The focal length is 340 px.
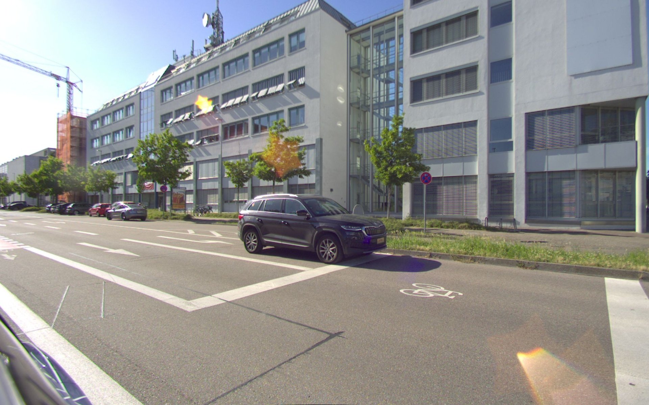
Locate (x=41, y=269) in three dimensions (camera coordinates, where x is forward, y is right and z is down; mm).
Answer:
(7556, -6235, 1492)

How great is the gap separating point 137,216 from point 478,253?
28.5 m

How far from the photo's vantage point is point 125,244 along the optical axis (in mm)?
12326

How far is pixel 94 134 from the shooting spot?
65119 mm

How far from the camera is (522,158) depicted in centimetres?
2022

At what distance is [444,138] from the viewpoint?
76.6 ft

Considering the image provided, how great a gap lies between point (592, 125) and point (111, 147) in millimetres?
66803

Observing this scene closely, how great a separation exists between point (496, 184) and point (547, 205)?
2984 millimetres

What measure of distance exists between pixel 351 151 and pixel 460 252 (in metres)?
26.6

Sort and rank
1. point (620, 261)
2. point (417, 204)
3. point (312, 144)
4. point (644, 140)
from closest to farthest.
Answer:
point (620, 261) → point (644, 140) → point (417, 204) → point (312, 144)

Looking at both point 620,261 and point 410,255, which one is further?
point 410,255

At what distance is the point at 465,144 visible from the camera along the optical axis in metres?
22.4

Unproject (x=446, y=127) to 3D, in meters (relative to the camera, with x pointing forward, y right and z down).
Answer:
(23.11, 8.68, -4.95)

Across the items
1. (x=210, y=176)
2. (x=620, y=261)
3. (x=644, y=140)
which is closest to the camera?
(x=620, y=261)

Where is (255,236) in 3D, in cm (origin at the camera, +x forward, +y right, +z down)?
(958, -182, 98)

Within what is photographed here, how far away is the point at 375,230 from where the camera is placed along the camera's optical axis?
7.83m

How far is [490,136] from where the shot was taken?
21493 mm

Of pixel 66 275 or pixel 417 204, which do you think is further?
pixel 417 204

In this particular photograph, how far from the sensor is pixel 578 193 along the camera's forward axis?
18795 mm

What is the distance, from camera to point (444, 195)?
2340 centimetres

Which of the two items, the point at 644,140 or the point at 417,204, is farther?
the point at 417,204

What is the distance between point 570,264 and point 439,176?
1717 cm

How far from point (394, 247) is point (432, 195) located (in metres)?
15.7
